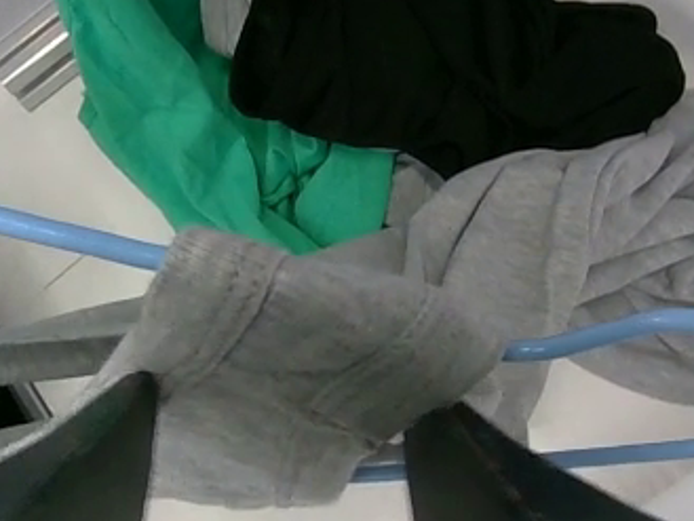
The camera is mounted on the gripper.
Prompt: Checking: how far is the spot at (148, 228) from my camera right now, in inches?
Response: 23.0 inches

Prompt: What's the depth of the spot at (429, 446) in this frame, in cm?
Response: 12.3 centimetres

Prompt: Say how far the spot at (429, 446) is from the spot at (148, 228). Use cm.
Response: 48.8 centimetres

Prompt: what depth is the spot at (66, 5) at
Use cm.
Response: 41.5 centimetres

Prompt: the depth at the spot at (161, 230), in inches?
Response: 22.8 inches

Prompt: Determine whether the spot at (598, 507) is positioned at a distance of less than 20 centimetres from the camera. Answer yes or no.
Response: yes

